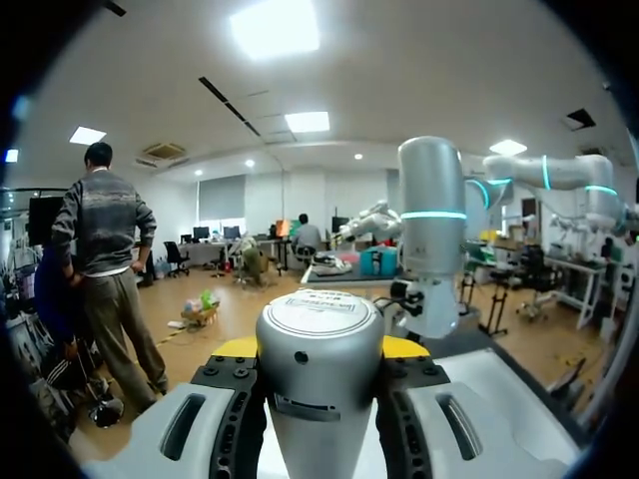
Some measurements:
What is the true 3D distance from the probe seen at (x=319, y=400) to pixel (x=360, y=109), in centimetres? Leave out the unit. 302.1
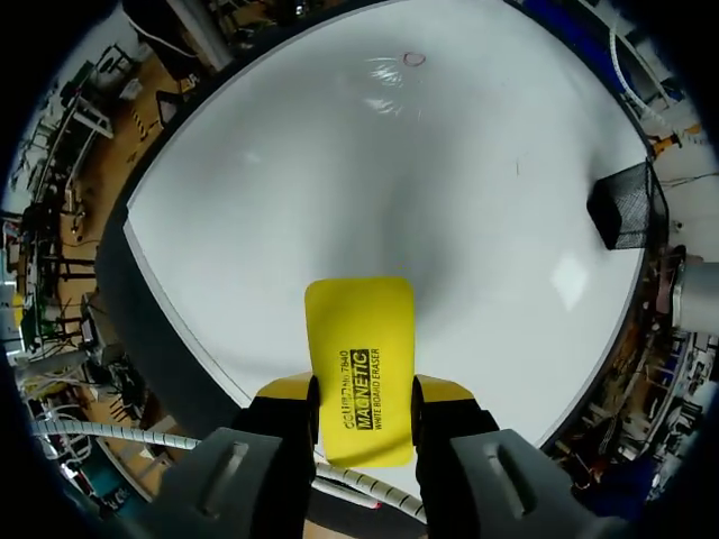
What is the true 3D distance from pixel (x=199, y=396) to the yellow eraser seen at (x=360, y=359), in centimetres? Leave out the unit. 21.0
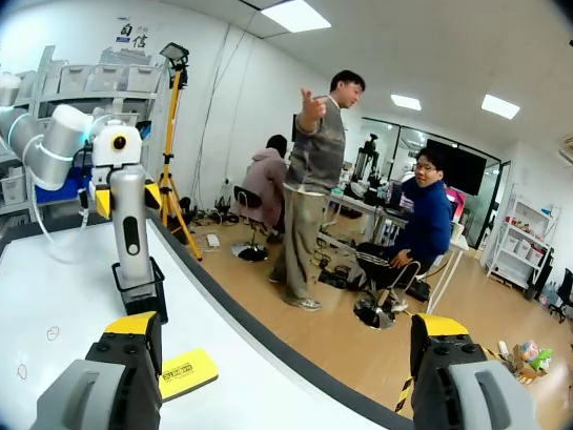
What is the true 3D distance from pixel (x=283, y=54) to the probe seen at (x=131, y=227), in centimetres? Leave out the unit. 374.6
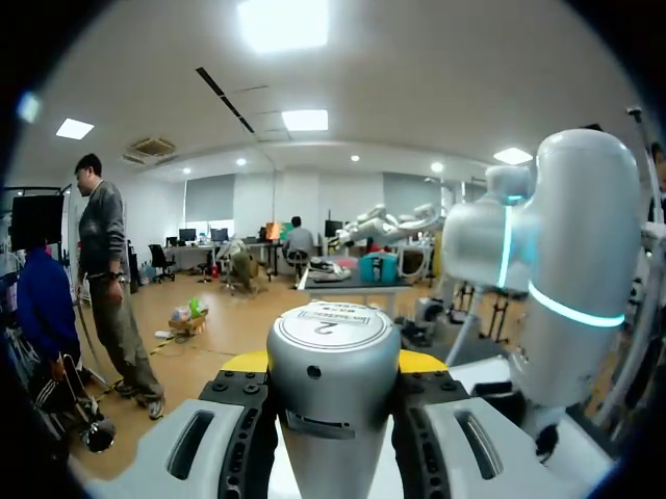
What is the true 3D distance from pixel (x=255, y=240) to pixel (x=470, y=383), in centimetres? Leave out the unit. 448.7
